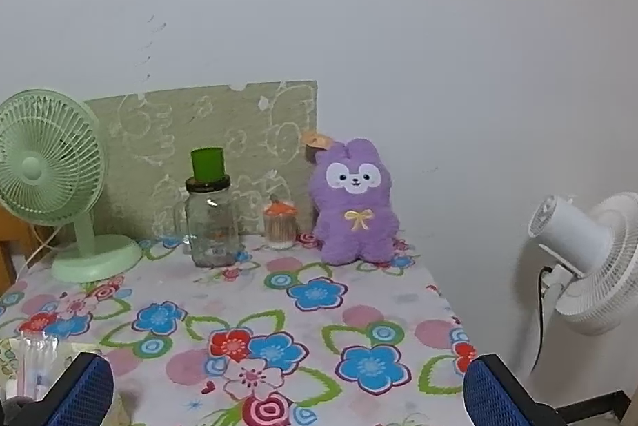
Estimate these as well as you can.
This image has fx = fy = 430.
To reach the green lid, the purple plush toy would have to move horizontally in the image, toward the left.
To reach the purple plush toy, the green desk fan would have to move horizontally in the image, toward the right.
